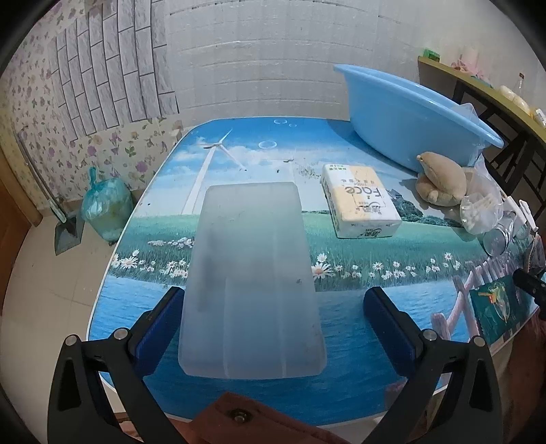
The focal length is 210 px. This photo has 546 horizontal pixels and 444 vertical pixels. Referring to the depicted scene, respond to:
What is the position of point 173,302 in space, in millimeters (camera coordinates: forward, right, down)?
(89, -49, 36)

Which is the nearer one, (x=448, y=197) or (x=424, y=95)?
(x=448, y=197)

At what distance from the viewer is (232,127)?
272 mm

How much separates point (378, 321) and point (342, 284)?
3.7 centimetres

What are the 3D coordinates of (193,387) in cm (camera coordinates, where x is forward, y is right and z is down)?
(8.0, -4.2, 8.2)

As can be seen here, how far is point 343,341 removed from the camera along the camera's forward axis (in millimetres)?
97

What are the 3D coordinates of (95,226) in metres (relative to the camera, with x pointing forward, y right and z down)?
(0.694, -0.812, -0.011)

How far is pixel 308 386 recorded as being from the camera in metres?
0.082

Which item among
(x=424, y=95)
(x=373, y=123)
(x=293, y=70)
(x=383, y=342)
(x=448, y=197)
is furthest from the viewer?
(x=293, y=70)

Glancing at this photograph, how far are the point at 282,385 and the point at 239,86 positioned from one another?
0.762 m

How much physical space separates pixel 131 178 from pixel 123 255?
0.955 metres

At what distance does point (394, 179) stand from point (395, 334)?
0.580 ft

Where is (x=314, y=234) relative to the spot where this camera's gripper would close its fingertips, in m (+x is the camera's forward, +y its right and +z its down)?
(0.015, 0.028, -0.030)

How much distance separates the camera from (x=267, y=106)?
653 millimetres

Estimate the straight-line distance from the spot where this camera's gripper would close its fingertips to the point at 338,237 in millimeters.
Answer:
55

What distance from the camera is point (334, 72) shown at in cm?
54.7

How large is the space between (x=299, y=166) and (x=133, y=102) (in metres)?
0.789

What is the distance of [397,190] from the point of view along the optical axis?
7.14 inches

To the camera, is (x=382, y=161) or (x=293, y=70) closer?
(x=382, y=161)

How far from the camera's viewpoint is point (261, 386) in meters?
0.083

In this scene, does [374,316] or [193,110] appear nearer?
[374,316]

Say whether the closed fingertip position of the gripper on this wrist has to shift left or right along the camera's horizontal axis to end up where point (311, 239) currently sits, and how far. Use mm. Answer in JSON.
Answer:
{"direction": "right", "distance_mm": 26}

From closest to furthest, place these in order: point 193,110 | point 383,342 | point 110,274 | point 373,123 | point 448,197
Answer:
point 383,342, point 110,274, point 448,197, point 373,123, point 193,110

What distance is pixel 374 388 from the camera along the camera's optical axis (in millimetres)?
77

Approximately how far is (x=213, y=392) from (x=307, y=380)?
0.048m

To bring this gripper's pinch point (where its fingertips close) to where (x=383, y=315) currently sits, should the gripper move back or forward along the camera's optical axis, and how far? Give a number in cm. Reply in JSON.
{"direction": "back", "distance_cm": 5.0}

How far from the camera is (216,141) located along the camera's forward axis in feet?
0.800
